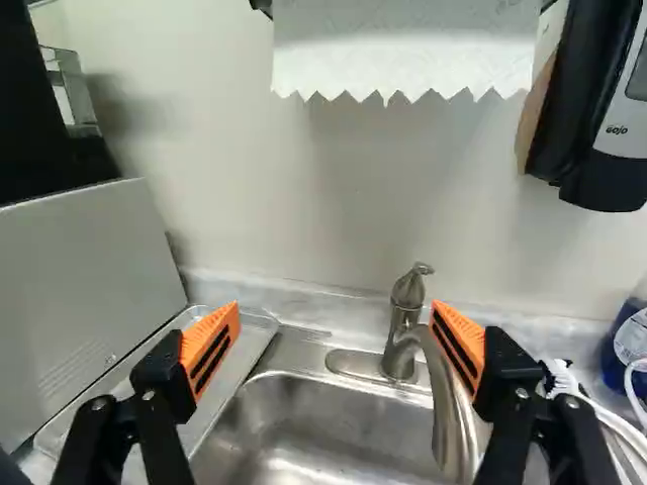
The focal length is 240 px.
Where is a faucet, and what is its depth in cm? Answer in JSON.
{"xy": [455, 447], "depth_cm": 17.4}
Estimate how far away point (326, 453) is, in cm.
46.1
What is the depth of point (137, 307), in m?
0.448
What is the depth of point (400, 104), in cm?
34.9
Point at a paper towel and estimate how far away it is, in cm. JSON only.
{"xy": [360, 47], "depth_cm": 18.4}
